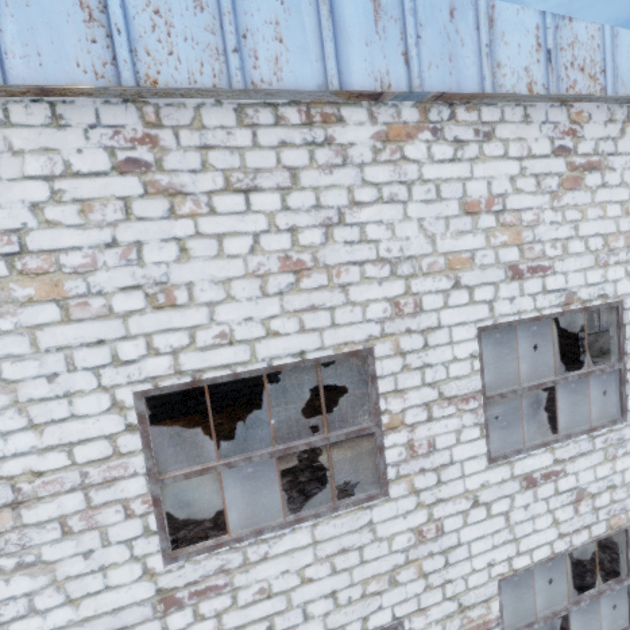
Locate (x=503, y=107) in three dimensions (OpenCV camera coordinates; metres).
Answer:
(2.67, -2.93, 5.83)

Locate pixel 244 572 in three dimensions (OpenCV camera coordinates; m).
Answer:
(-0.84, 3.18, 5.47)

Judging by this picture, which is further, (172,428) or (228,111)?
(172,428)

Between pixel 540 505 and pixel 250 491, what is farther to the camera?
pixel 250 491

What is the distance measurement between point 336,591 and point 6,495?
4054 millimetres

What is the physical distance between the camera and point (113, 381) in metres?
4.92

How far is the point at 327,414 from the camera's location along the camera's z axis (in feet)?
41.1

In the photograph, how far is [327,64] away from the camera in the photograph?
16.0ft

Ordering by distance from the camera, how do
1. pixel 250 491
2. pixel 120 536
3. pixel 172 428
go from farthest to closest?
pixel 172 428 > pixel 250 491 > pixel 120 536

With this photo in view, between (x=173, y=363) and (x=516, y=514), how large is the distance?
5547mm

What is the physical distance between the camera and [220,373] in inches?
204

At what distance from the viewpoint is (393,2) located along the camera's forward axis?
5007 millimetres

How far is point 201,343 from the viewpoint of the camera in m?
5.11

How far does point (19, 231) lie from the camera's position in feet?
15.1

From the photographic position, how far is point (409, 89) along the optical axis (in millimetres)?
5150

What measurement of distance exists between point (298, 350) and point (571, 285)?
14.4ft

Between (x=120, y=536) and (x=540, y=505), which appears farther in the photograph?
(x=540, y=505)

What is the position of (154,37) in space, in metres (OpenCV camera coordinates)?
(-1.58, -2.78, 4.45)

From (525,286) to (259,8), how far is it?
4932mm

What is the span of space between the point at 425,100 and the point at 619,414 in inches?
241

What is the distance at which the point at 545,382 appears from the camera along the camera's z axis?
6.46 metres

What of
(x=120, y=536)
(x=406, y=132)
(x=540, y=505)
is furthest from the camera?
(x=540, y=505)

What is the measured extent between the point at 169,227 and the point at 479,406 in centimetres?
479
